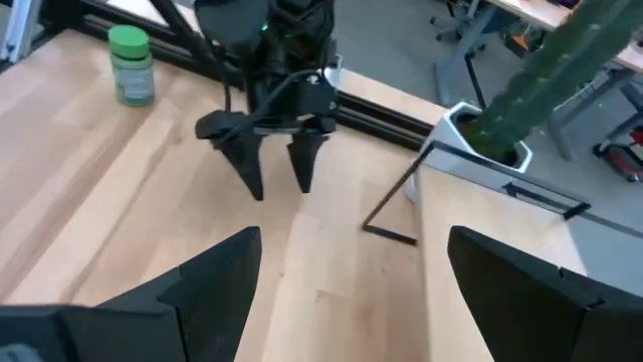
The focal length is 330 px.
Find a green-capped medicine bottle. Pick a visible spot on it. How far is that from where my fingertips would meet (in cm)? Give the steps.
Where the fingertips would meet: at (354, 239), depth: about 10.9 cm
Green-capped medicine bottle: at (131, 54), depth: about 40.5 cm
Ahead = object depth - fingertip depth = 40.5 - 10.9 = 29.6 cm
Right of the fingertips: about -25.1 cm
Down from the fingertips: about -18.0 cm
Total distance = sqrt(ahead^2 + right^2 + down^2) = sqrt(29.6^2 + (-25.1)^2 + (-18.0)^2) = 42.8 cm
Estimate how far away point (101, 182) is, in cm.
38.1
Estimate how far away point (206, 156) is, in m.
0.452
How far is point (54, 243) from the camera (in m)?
0.327
